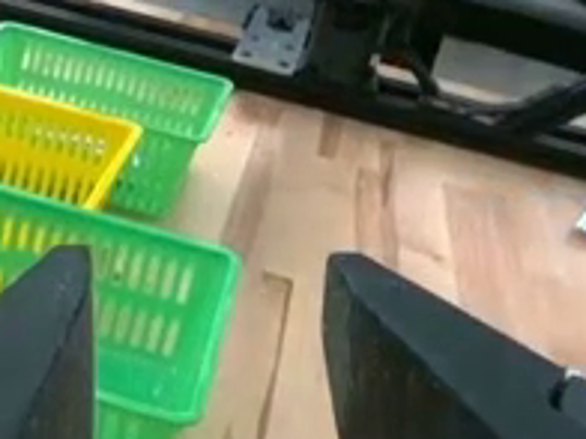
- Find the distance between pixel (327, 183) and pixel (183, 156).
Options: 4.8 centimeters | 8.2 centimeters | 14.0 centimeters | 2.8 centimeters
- 14.0 centimeters
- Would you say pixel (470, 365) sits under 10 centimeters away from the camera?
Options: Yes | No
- Yes
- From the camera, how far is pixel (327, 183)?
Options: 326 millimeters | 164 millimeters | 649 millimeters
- 649 millimeters
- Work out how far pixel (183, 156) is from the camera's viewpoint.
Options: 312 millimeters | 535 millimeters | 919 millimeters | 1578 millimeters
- 535 millimeters
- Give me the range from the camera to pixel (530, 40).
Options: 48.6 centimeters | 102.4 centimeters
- 102.4 centimeters
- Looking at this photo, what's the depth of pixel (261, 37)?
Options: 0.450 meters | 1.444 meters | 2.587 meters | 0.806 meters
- 0.806 meters
